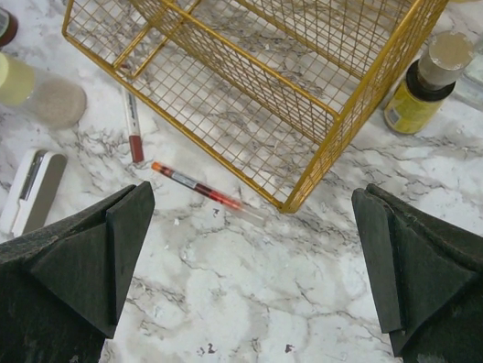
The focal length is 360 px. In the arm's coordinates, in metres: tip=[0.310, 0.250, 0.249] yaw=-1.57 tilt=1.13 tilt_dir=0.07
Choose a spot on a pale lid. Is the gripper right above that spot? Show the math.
Pale lid: at (3, 79)
Spot straight below the gripper: (286, 211)
Gap right in the picture ≈ -0.269 m
Gap up in the picture ≈ 0.131 m
Picture right, in the arm's axes = (cos(yaw), sin(yaw)) = (cos(-1.57), sin(-1.57)) = (0.001, -1.000)
Picture up, in the arm's axes = (-sin(yaw), cos(yaw)) = (1.000, 0.001)
Move = gap right · picture right + gap up · picture up = -0.269 · (0.001, -1.000) + 0.131 · (1.000, 0.001) = (0.131, 0.269) m
Target = tip + move = (0.310, 0.250) + (0.131, 0.269) = (0.441, 0.519) m
Length of the move = √(0.131² + 0.269²) = 0.299 m
Lined up (within 0.02 m)? 0.299 ≥ 0.02, so no
